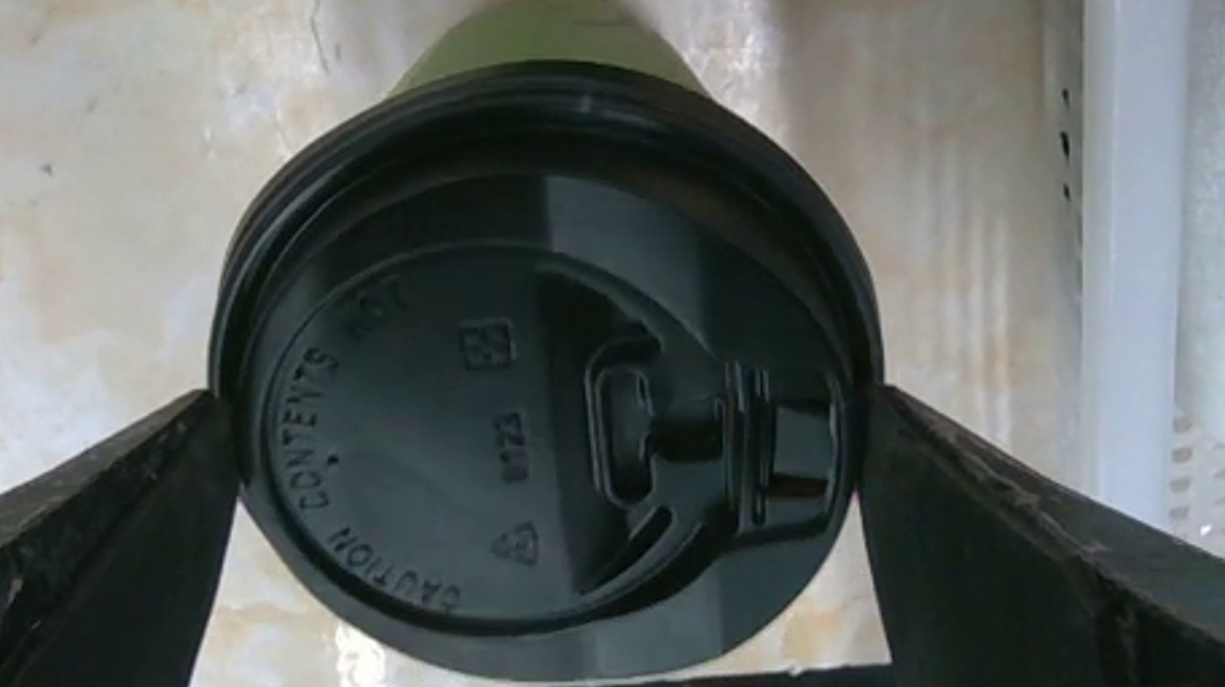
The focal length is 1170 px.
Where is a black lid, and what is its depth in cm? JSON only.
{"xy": [546, 347], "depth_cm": 13.2}
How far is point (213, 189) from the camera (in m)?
0.26
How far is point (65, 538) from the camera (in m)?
0.10
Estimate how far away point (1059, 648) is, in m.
0.09
